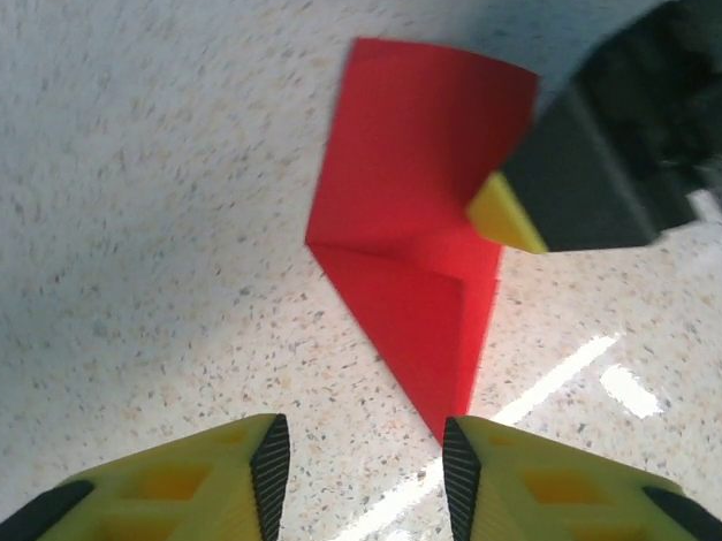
range to point [171, 348] ... 22.0 centimeters
Distance (point [266, 24], point [171, 348]) ... 17.1 centimeters
real distance point [229, 155] to point [98, 230] ... 7.5 centimeters
measured depth of point [526, 389] ... 22.9 centimeters
point [455, 59] depth (from camera) ... 23.3 centimeters
